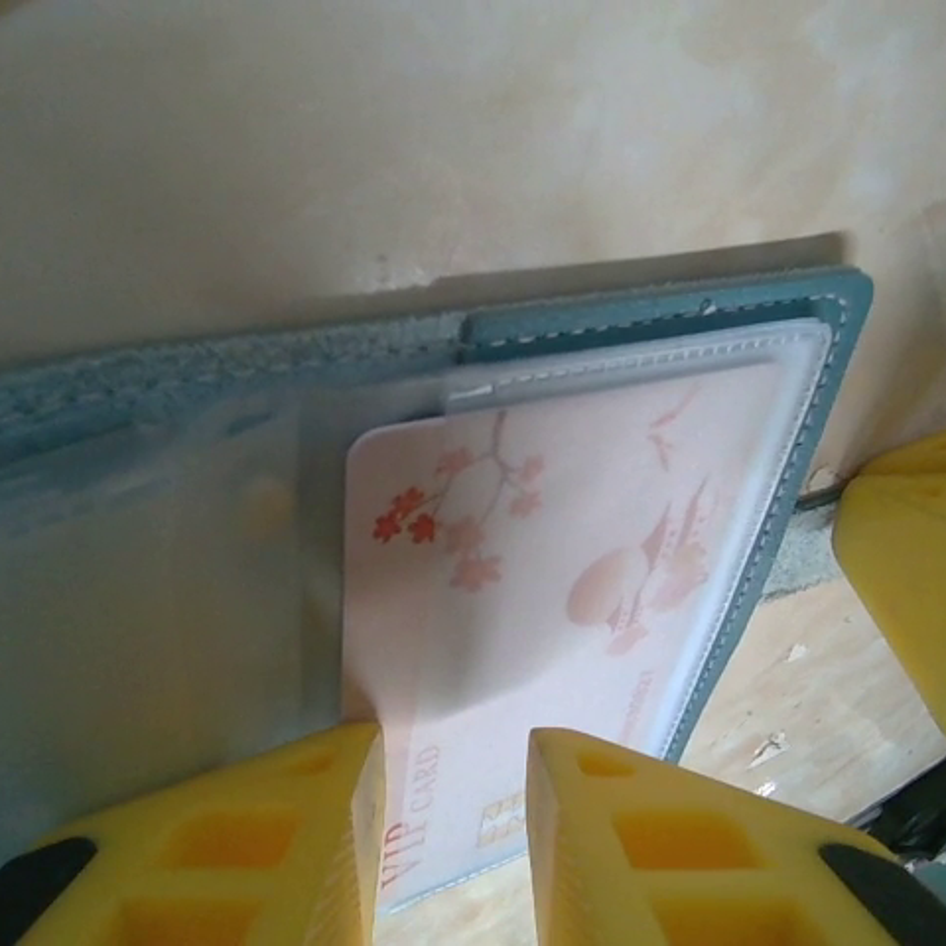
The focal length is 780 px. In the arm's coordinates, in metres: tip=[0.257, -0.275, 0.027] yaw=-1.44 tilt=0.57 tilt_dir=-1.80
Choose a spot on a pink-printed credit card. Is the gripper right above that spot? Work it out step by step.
Pink-printed credit card: pixel (544, 550)
Going straight down, the gripper lands at: (428, 720)
Gap right in the picture ≈ 0.016 m
Gap up in the picture ≈ 0.022 m
Picture right, in the arm's axes = (cos(yaw), sin(yaw)) = (cos(-1.44), sin(-1.44)) = (0.130, -0.991)
Picture up, in the arm's axes = (-sin(yaw), cos(yaw)) = (0.991, 0.130)
Move = gap right × picture right + gap up × picture up = 0.016 × (0.130, -0.991) + 0.022 × (0.991, 0.130) = (0.024, -0.013) m
Target = tip + move = (0.257, -0.275) + (0.024, -0.013) = (0.281, -0.288) m
Distance to move = √(0.024² + (-0.013)²) = 0.027 m
Lined up (within 0.02 m)? 0.027 ≥ 0.02, so no
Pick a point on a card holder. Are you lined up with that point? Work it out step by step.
Card holder: pixel (93, 615)
Going straight down, the gripper lands at: (428, 720)
Gap right in the picture ≈ -0.031 m
Gap up in the picture ≈ 0.032 m
Picture right, in the arm's axes = (cos(yaw), sin(yaw)) = (cos(-1.44), sin(-1.44)) = (0.130, -0.991)
Picture up, in the arm's axes = (-sin(yaw), cos(yaw)) = (0.991, 0.130)
Move = gap right × picture right + gap up × picture up = -0.031 × (0.130, -0.991) + 0.032 × (0.991, 0.130) = (0.028, 0.035) m
Target = tip + move = (0.257, -0.275) + (0.028, 0.035) = (0.285, -0.240) m
Distance to move = √(0.028² + 0.035²) = 0.045 m
Lined up (within 0.02 m)? 0.045 ≥ 0.02, so no
